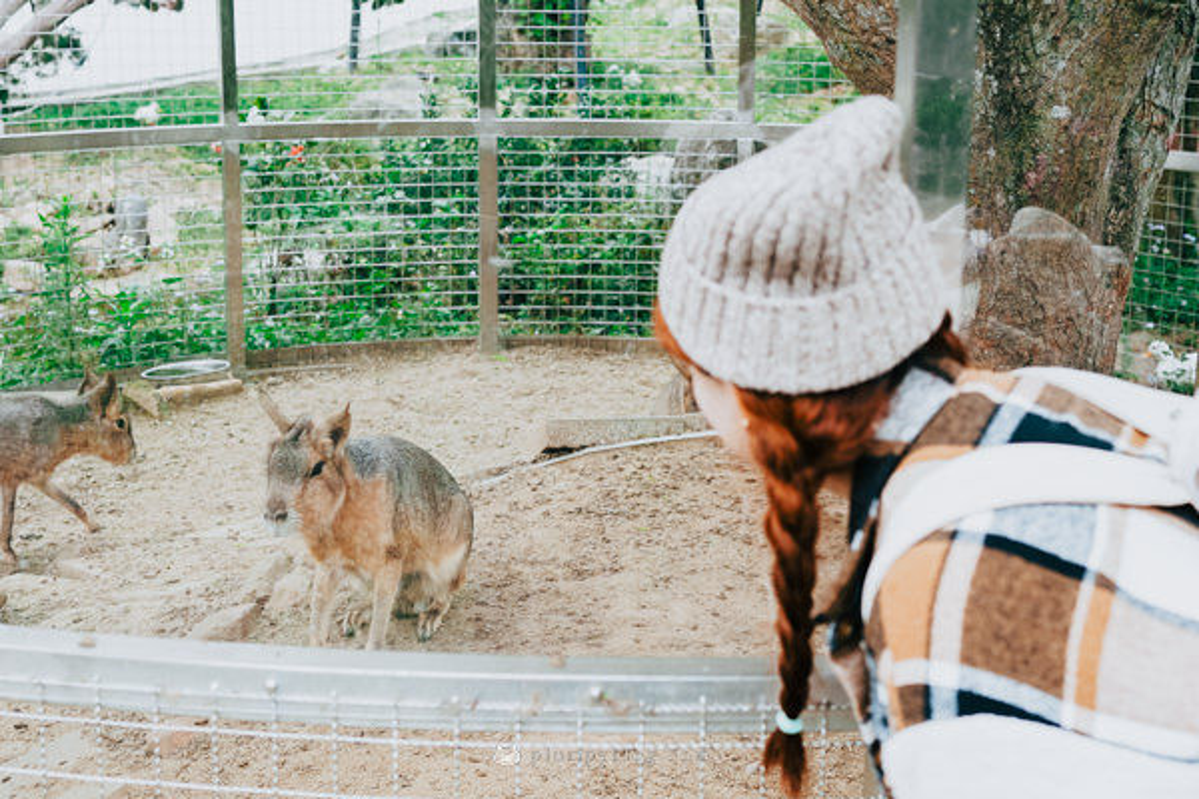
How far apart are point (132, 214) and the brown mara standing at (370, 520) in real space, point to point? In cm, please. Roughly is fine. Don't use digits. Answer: seventy-two centimetres
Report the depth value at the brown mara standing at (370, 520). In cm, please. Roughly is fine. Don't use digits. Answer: three hundred sixty-two centimetres
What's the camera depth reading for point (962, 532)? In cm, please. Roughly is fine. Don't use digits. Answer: two hundred thirty-three centimetres
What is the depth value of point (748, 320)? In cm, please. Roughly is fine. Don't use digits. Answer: two hundred forty-one centimetres
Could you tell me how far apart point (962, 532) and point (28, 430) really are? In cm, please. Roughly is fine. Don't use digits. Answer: one hundred eighty-nine centimetres
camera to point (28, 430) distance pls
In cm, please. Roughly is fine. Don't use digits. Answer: three hundred fifty-two centimetres
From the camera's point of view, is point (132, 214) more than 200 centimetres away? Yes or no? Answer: yes
